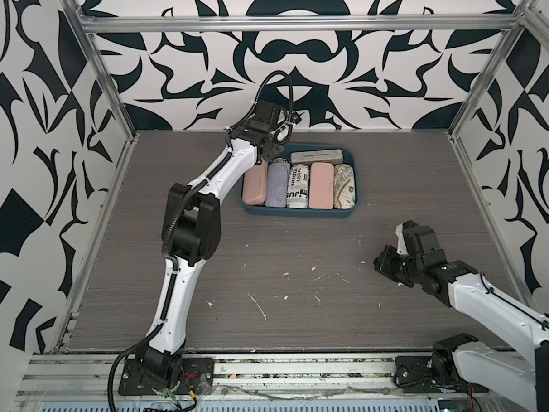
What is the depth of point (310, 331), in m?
0.818
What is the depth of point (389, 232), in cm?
99.4
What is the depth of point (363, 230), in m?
0.995
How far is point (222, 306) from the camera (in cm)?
85.2
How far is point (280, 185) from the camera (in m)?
1.006
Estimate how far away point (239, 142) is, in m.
0.732
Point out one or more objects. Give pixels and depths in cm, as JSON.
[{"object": "map print glasses case", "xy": [344, 190], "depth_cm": 99.0}, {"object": "grey felt flat glasses case", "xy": [335, 155], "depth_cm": 105.2}, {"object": "text print glasses case", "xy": [297, 191], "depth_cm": 98.8}]
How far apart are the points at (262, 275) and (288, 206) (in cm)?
20.1
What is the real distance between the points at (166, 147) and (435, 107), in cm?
97.0
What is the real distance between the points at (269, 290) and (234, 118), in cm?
62.3
